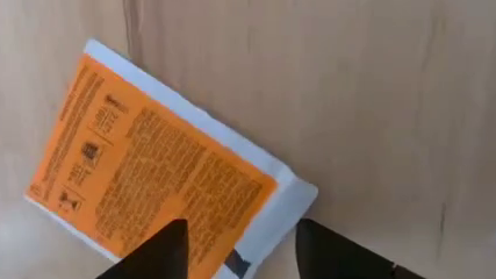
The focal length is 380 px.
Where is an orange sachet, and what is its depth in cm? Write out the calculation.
Location: (164, 181)
Opposite edges: (60, 111), (262, 260)
Size in pixels = sqrt((262 - 60)^2 + (260 - 111)^2) = 251 px
Physical size ≈ 8.2 cm
Depth = focal length * physical size / size in pixels = 380 * 8.2 / 251 = 12.4 cm
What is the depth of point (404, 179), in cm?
10.1
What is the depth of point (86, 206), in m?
0.13
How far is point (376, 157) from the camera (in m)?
0.10
